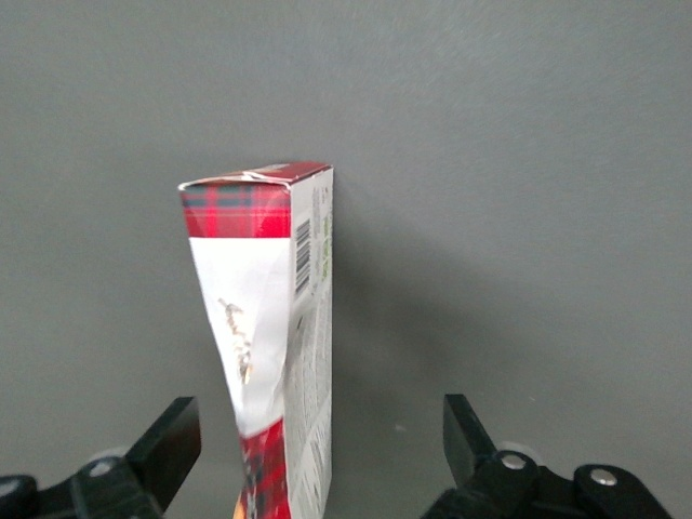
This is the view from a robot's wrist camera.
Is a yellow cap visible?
no

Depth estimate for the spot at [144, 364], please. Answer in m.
0.293 meters

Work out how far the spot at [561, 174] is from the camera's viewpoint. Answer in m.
0.222 meters

